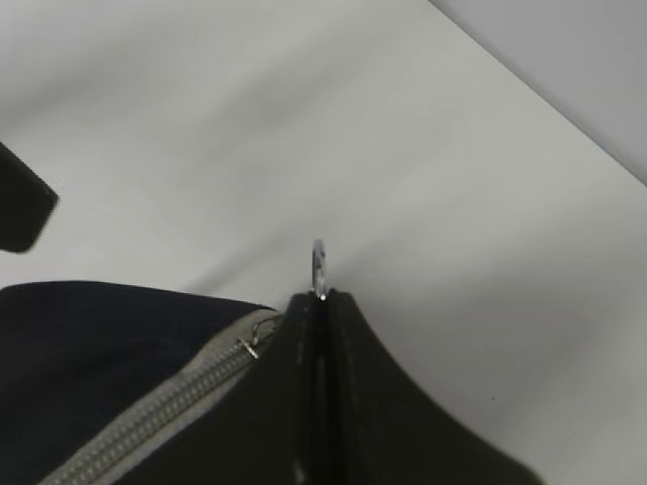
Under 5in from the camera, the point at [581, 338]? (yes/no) No
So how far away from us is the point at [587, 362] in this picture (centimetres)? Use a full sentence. Measured from the camera, the point at [587, 362] is 28.9cm away.
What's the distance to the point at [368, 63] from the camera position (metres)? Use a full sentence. The point at [368, 63] is at a depth of 0.407m.
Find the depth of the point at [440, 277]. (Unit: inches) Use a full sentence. The camera sees the point at [440, 277] at a depth of 12.6in.
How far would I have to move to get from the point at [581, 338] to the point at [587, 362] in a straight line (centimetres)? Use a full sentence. The real-world distance between the point at [581, 338] and the point at [587, 362] is approximately 1.4cm.
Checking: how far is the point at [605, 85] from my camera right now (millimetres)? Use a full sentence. From where the picture was taken, the point at [605, 85] is about 334mm away.
